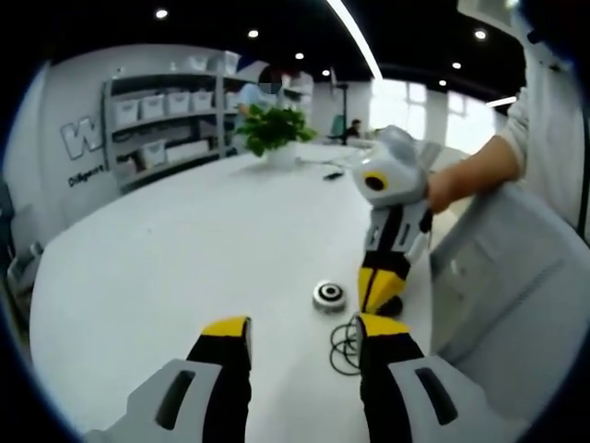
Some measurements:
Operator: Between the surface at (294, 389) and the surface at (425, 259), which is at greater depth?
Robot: the surface at (425, 259)
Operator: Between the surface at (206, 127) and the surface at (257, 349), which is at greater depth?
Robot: the surface at (206, 127)
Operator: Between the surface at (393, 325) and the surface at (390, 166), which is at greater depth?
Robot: the surface at (390, 166)
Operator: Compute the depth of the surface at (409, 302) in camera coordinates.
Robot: about 22.0 cm
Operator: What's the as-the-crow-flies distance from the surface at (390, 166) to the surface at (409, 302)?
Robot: about 17.7 cm
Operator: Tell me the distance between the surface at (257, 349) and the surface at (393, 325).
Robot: about 14.8 cm
